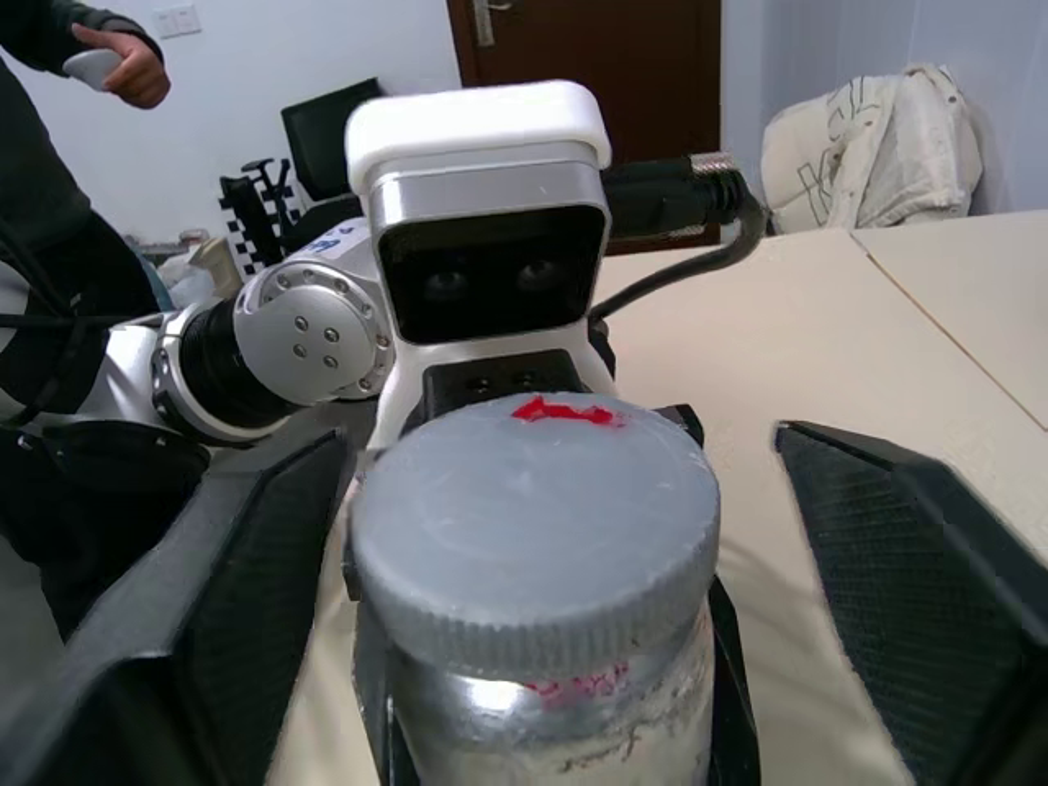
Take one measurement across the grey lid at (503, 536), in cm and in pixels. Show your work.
Physical span ≈ 4.3 cm
Edges: (352, 536), (718, 536)
Span in the image = 718 − 352 = 366 px
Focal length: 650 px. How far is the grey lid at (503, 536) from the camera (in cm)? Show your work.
Distance from the camera = focal length × physical span ÷ span in the image = 650 × 4.3 ÷ 366 = 7.6 cm
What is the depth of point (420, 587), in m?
0.068
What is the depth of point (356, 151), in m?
0.109
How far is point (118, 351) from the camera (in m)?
0.278
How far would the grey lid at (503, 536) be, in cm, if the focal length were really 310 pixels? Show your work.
Distance from the camera = focal length × physical span ÷ span in the image = 310 × 4.3 ÷ 366 = 3.6 cm
